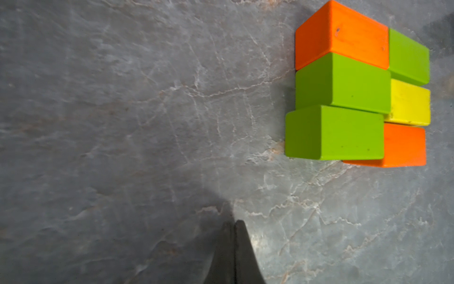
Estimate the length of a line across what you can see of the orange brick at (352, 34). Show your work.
Physical size: about 6.4 cm
Endpoints: (295, 35), (388, 34)
Apparent size = sqrt((388 - 295)^2 + (35 - 34)^2) = 93 px
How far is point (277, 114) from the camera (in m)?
0.114
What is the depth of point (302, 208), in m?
0.120
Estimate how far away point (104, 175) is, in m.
0.077
